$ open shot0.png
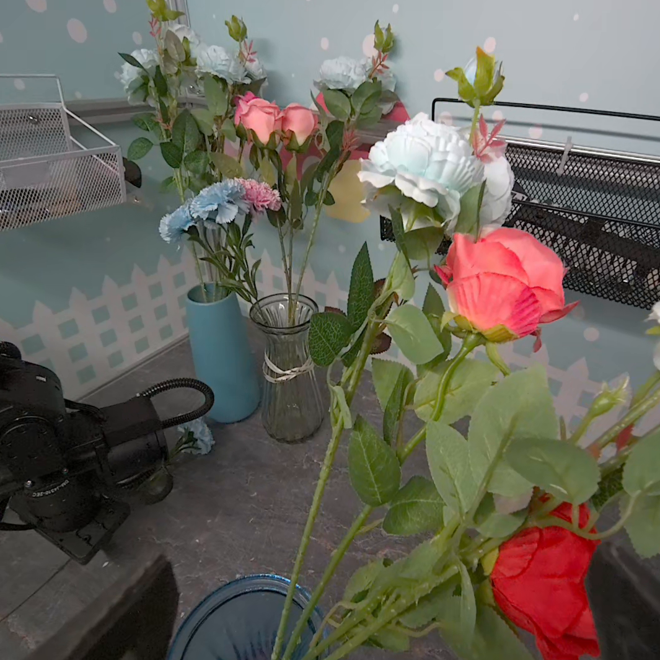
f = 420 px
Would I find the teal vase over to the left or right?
left
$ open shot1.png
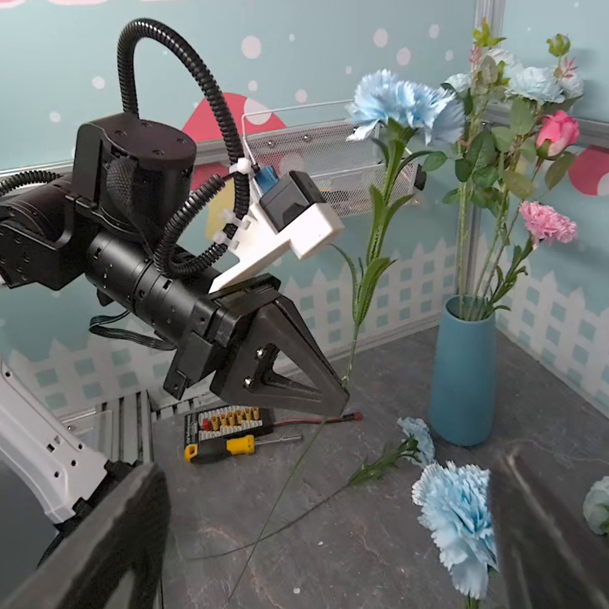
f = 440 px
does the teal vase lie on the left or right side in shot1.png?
right
